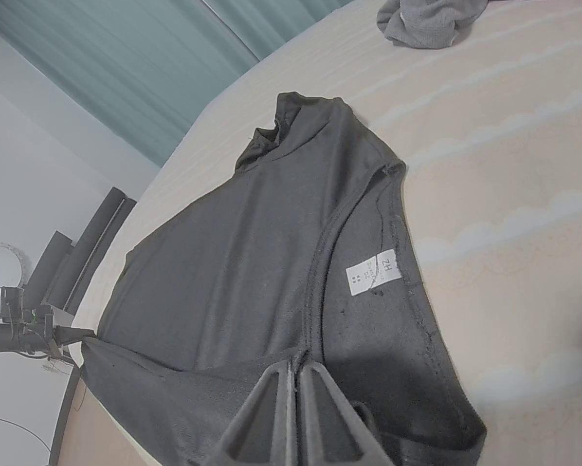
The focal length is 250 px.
(1) Does the point at (126, 270) lie beyond 70 cm of the camera?
Solution: no
(2) Range to the point at (135, 218), in cm?
Solution: around 82.3 cm
(3) Estimate how far from the lens the point at (173, 261) is. Give it in cm.
Solution: around 34.1 cm
(4) Of the two, the point at (76, 141) and the point at (465, 126), which one is farther back?
Solution: the point at (76, 141)
(5) From this vantage point, how far off is the point at (472, 376), in cm?
Solution: around 8.9 cm
(6) Please give distance of the point at (173, 261) from the point at (76, 141). Give it in cm.
Solution: around 255.9 cm
(7) Let me know the depth of the point at (176, 450). Give it in cm.
Solution: around 14.9 cm
(8) Now find how far the point at (472, 376) is from the point at (126, 270). Give it in cm.
Solution: around 60.6 cm
